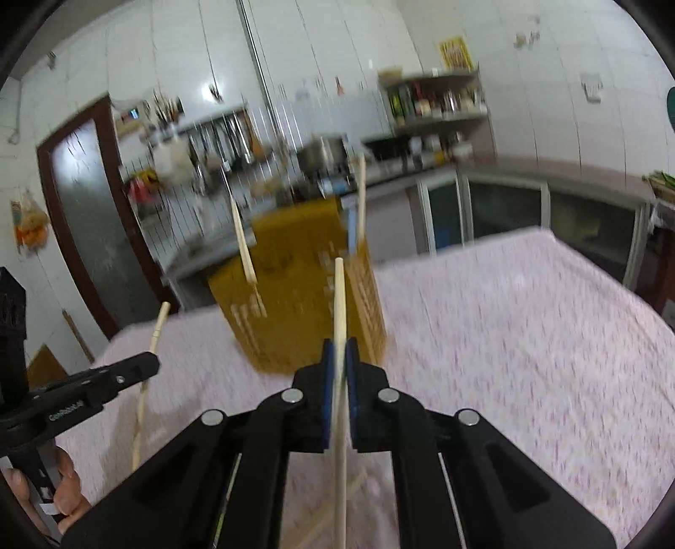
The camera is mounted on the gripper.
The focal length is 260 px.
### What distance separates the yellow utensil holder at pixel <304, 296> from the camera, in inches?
8.5in

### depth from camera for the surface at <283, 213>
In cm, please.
27.4cm

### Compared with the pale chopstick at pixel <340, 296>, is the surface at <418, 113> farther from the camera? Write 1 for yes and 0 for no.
1

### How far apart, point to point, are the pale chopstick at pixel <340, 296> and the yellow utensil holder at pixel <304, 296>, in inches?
3.0in

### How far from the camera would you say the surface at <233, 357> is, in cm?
33.6cm

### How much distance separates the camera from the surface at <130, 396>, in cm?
28.9cm

